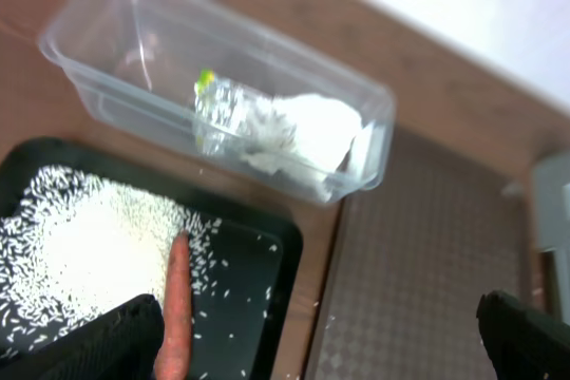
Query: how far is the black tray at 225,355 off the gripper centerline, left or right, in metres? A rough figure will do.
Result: Left 0.09m
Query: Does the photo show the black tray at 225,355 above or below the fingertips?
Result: Below
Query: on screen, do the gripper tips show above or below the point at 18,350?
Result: Above
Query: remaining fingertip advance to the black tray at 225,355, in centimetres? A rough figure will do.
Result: About 15cm
